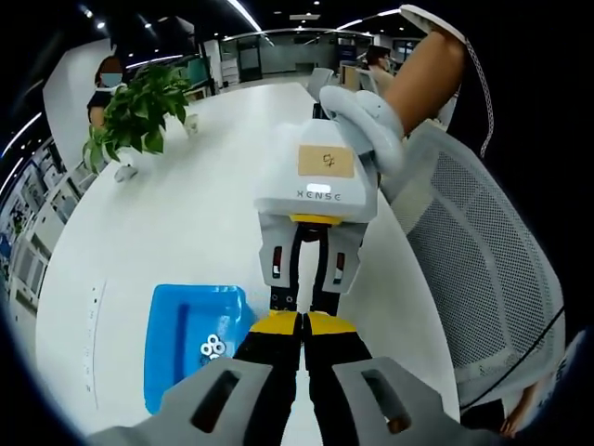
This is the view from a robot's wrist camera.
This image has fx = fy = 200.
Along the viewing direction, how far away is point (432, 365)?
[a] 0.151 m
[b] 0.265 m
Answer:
[a]
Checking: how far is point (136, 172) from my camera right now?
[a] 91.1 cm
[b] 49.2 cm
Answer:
[b]
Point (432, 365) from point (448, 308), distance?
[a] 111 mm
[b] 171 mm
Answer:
[a]
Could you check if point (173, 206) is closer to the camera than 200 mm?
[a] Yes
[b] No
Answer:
[b]
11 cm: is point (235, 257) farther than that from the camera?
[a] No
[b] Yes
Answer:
[b]
